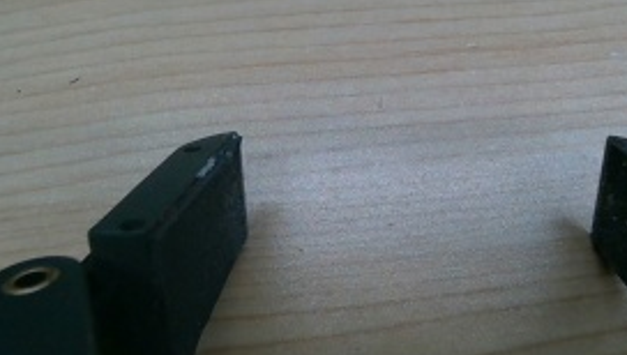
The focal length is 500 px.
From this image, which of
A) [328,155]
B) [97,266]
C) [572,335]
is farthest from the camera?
[328,155]

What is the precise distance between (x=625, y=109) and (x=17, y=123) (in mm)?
144

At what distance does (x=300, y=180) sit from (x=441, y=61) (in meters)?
0.047

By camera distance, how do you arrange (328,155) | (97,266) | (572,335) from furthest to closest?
1. (328,155)
2. (572,335)
3. (97,266)

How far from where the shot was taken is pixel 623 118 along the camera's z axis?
110mm

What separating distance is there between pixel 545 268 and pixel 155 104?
0.095 metres

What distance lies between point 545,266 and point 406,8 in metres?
0.074

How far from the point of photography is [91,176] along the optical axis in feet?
0.386

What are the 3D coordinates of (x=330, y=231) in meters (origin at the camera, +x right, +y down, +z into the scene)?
(0.004, 0.011, 0.107)

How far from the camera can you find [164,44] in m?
0.132

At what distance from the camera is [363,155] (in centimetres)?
11.3

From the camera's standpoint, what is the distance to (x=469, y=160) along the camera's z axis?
0.110m

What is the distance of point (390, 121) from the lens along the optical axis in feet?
0.380

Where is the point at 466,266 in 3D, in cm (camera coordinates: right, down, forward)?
(3.1, 1.8, 10.0)

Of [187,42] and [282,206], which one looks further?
[187,42]

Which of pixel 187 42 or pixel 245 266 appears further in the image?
pixel 187 42

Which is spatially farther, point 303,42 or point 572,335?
point 303,42

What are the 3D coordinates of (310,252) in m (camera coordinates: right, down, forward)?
(0.000, 0.015, 0.105)

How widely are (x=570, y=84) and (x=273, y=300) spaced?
0.086 m

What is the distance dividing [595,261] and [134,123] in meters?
0.107

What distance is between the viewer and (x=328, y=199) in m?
0.109

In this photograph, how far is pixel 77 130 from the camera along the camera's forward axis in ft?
0.404

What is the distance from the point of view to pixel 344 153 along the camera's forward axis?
0.372ft
